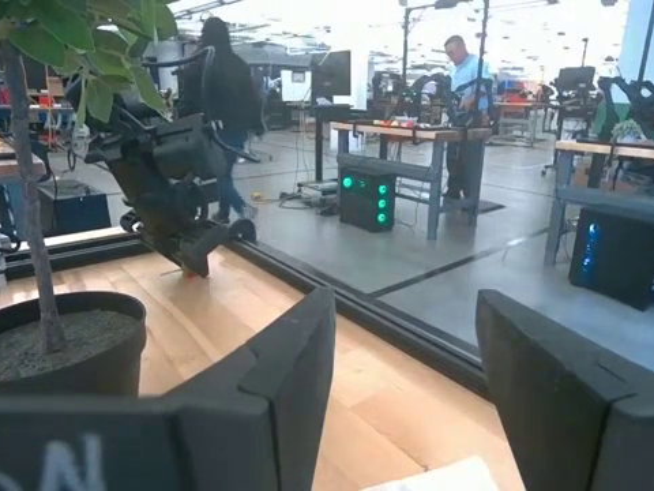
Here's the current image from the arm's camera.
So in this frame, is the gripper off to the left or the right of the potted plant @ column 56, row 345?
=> Right
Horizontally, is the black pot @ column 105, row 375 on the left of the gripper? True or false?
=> True
